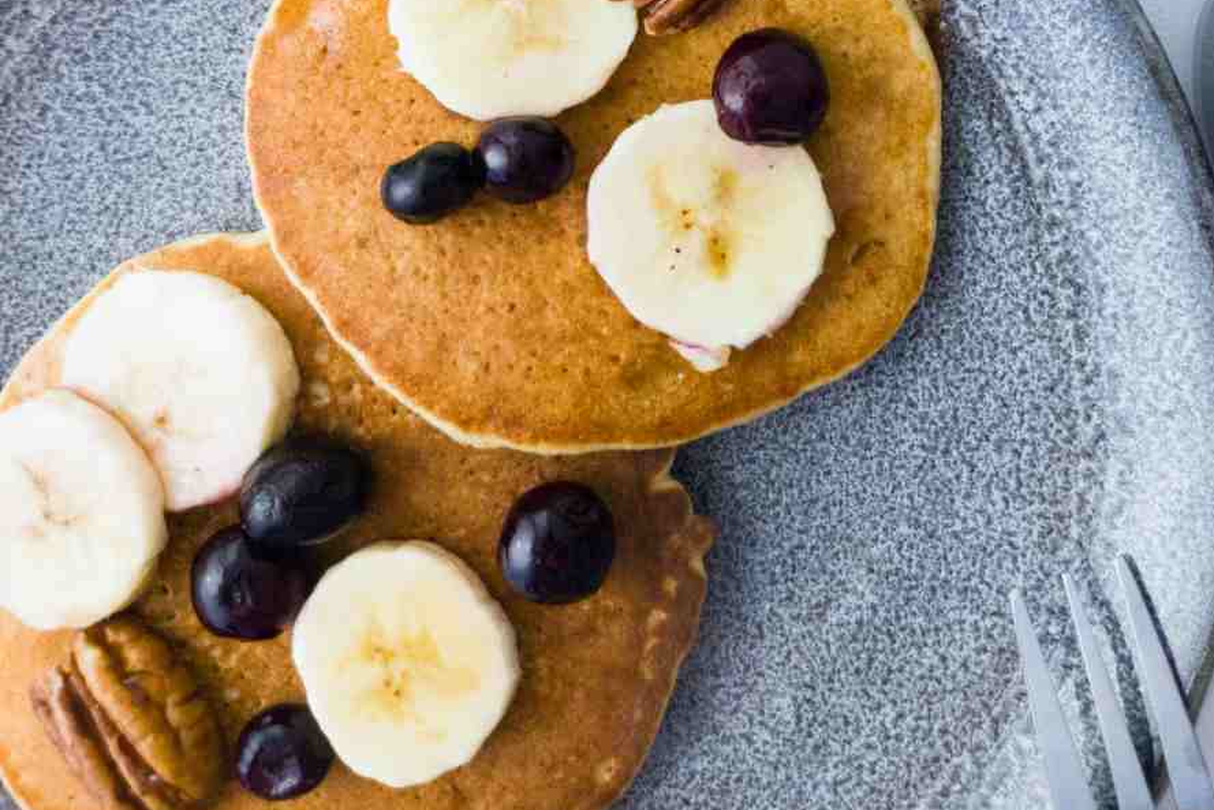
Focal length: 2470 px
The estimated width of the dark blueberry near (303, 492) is 14 mm.
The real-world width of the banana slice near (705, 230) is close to 32 mm.
